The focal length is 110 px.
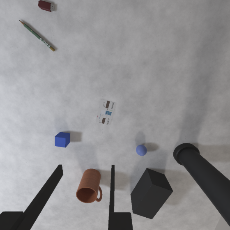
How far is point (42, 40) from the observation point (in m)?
0.320

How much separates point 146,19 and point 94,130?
38.0 cm

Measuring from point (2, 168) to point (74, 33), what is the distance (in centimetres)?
61.0

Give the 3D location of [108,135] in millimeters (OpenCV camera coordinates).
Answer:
(-26, 79, 411)

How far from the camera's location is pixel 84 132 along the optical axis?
409 mm

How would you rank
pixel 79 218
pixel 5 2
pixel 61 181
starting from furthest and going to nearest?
pixel 79 218, pixel 61 181, pixel 5 2

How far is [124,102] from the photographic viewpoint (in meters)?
0.374

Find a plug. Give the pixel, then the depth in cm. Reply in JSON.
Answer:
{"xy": [46, 5], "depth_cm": 29.7}

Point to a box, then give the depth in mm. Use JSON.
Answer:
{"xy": [150, 194], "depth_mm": 388}

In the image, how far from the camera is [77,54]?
33.6 cm

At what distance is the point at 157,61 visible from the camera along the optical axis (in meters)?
0.337

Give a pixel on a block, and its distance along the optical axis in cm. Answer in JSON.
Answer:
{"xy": [62, 139], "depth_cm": 37.6}

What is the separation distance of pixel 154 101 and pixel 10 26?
49.9 centimetres

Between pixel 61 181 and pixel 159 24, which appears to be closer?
pixel 159 24

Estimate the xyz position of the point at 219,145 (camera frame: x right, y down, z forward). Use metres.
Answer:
(0.401, 0.117, 0.413)

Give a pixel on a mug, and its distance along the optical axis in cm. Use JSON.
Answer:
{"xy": [91, 183], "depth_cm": 39.2}

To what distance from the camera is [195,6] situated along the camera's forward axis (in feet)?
0.975

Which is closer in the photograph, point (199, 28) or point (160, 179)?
point (199, 28)

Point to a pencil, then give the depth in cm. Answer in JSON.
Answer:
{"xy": [37, 36], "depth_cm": 31.7}

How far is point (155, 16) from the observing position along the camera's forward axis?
30.5 cm

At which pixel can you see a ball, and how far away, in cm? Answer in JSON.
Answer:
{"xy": [141, 149], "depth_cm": 38.4}

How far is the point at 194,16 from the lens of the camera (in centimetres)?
30.3

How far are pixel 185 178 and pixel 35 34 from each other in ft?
2.432
